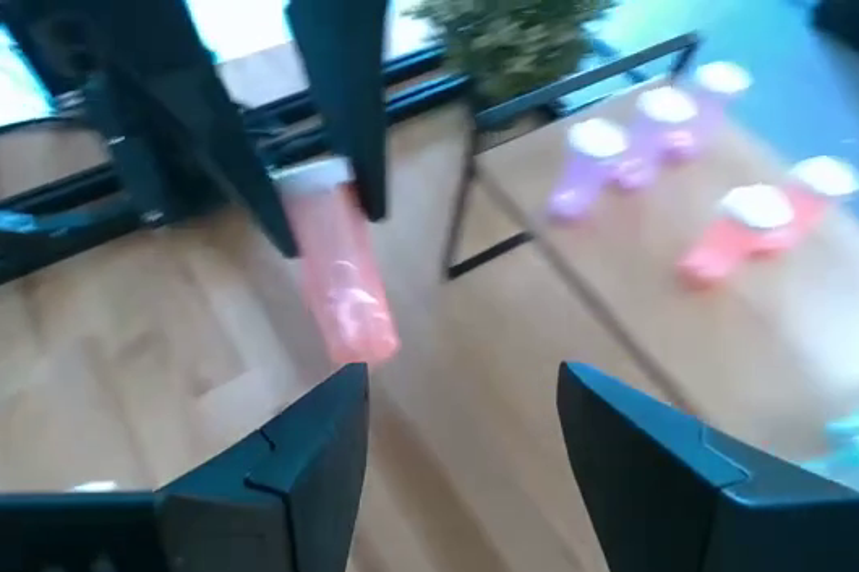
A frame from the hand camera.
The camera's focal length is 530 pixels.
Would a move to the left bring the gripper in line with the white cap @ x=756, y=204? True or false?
False.

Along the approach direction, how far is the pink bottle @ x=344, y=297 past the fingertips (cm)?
5.4 cm.

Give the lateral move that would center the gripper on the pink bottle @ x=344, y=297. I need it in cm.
Left: 3.4 cm.

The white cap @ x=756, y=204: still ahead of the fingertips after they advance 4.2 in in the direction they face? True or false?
True.

